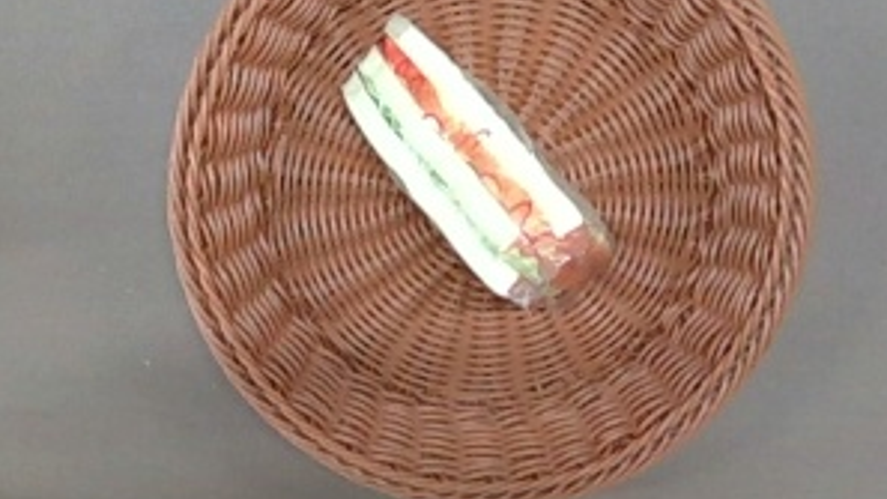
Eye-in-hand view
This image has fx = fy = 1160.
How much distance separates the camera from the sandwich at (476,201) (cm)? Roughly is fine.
I'd say 47 centimetres.
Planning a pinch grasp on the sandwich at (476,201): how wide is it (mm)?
Roughly 52 millimetres.
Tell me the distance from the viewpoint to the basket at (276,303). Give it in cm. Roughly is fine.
58 centimetres.
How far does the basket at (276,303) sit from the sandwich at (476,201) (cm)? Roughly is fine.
I get 14 centimetres.
